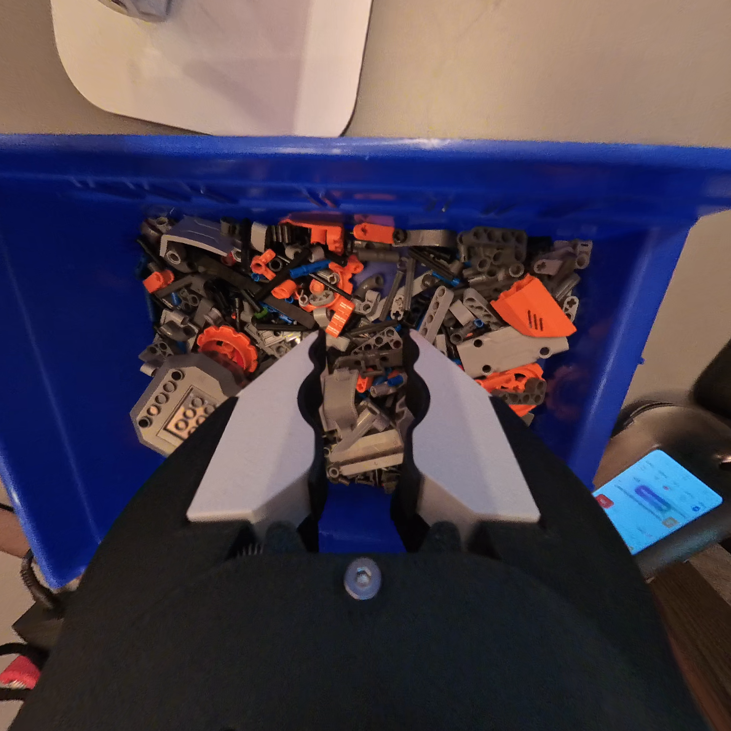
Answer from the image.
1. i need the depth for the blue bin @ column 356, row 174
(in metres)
~0.098 metres
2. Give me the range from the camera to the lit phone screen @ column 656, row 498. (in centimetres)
~19.9 centimetres
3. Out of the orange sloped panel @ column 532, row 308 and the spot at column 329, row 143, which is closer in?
The spot at column 329, row 143
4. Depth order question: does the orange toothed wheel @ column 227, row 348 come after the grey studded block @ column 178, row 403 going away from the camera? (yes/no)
Yes
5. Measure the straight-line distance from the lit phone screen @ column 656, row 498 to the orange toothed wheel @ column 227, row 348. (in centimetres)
~29.4 centimetres
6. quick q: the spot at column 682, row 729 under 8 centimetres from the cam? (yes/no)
Yes
